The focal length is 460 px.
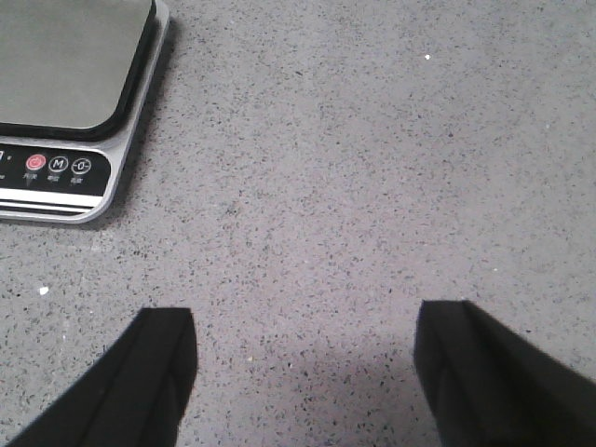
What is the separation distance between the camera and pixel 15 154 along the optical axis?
11.62 inches

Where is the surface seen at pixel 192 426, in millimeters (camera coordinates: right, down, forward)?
(-53, 111, 240)

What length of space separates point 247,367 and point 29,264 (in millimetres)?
148

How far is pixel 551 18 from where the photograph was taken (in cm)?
40.8

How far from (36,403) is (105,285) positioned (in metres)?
0.070

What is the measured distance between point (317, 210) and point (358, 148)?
6.1cm

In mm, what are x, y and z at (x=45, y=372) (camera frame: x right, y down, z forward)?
(-136, 87, 252)

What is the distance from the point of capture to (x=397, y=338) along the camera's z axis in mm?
265

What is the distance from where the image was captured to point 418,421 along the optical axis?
0.799 ft

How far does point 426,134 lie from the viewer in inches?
13.37

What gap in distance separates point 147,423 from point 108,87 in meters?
0.274

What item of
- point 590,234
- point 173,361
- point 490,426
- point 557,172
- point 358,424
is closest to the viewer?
point 490,426

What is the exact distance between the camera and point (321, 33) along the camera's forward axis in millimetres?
391

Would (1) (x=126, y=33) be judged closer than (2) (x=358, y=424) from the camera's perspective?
No

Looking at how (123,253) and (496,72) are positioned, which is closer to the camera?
(123,253)

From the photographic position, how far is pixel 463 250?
0.293 meters

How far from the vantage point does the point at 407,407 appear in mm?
247

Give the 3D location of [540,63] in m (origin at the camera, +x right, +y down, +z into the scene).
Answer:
(0.201, -0.122, 0.378)

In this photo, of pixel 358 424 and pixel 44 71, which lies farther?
pixel 44 71

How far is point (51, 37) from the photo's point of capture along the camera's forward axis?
328 millimetres

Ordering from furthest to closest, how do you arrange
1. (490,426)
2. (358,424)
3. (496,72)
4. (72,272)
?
(496,72) → (72,272) → (358,424) → (490,426)

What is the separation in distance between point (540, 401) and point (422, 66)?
34.2cm

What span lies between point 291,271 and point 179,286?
6.9 cm
